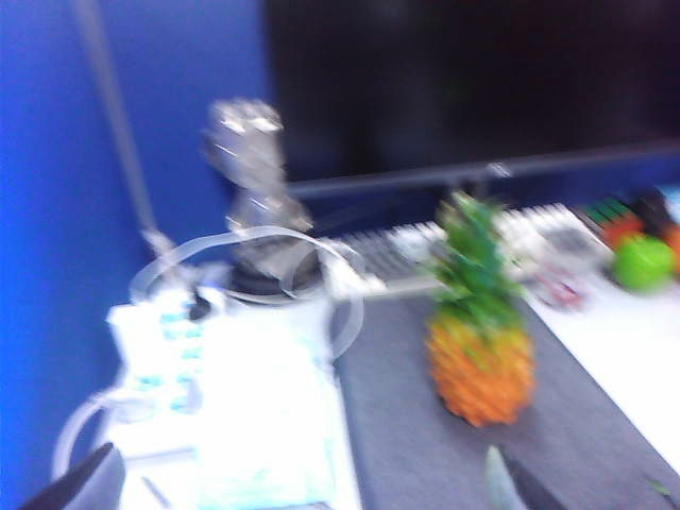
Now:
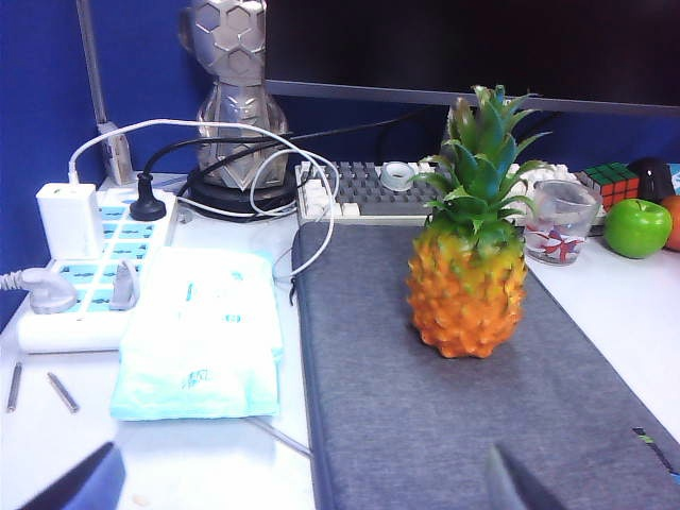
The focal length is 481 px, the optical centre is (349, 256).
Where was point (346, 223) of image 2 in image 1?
[374, 300]
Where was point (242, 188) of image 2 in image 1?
[279, 279]
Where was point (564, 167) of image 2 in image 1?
[568, 212]
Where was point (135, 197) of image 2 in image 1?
[188, 299]
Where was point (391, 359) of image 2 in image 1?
[426, 434]
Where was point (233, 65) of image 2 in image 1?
[258, 178]
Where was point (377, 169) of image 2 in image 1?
[396, 241]
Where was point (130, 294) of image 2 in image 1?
[197, 400]
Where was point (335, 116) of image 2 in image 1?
[352, 198]
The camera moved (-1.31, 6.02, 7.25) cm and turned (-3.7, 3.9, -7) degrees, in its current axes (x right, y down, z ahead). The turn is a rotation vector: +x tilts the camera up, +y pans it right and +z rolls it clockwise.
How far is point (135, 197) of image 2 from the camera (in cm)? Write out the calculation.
Match in image 1: (188, 299)
Lens distortion: small
With the camera's turn undone = (188, 299) rotated by (3.7, -3.9, 7) degrees = (149, 246)
Disparity in y = 246 − 197 = 49 px
Pixels from centre = 246 − 256 = -10 px
Depth = (focal length × move down − pixels from centre × move ahead) ÷ disparity = (481 × 6.02 − (-10) × 7.25) ÷ 49 = (2895.62 − (-72.5)) ÷ 49 = 2968.12 ÷ 49 = 60.6 cm
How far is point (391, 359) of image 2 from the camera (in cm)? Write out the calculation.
Match in image 1: (426, 434)
Lens distortion: small
With the camera's turn undone = (426, 434) rotated by (3.7, -3.9, 7) degrees = (372, 404)
Disparity in y = 404 − 359 = 45 px
Pixels from centre = 404 − 256 = 148 px
Depth = (focal length × move down − pixels from centre × move ahead) ÷ disparity = (481 × 6.02 − 148 × 7.25) ÷ 45 = (2895.62 − 1073) ÷ 45 = 1822.62 ÷ 45 = 40.5 cm
